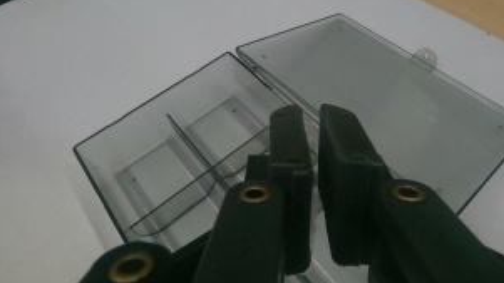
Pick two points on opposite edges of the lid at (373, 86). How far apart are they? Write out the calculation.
True span ≈ 19.8 cm
Edges: (295, 29), (493, 172)
Apparent span = √((493 - 295)² + (172 - 29)²) = 244 px
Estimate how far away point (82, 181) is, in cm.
26.6
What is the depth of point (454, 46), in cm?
30.9
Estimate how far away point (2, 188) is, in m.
0.267
